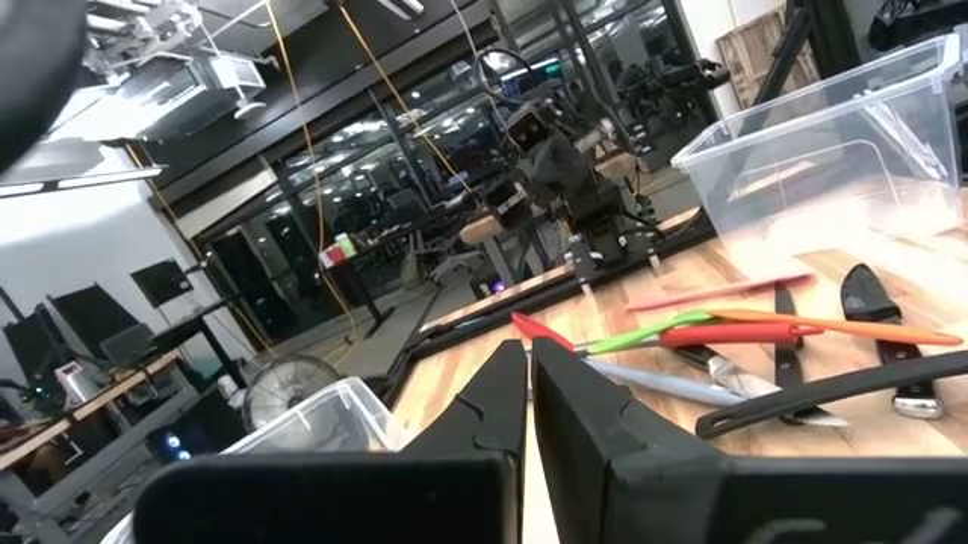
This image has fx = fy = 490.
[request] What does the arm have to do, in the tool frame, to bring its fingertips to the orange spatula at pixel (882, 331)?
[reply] 26.2 centimetres right, 9.4 centimetres down and 20.6 centimetres forward
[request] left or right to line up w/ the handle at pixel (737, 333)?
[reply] right
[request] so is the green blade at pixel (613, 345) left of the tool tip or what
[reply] no
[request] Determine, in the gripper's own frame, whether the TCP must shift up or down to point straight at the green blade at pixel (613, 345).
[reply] down
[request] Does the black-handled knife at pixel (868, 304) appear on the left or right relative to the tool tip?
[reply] right
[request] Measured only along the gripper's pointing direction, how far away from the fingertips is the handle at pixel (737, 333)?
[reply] about 26.9 centimetres
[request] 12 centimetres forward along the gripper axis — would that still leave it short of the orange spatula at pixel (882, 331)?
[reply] yes
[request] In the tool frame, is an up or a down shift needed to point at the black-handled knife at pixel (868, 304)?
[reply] down
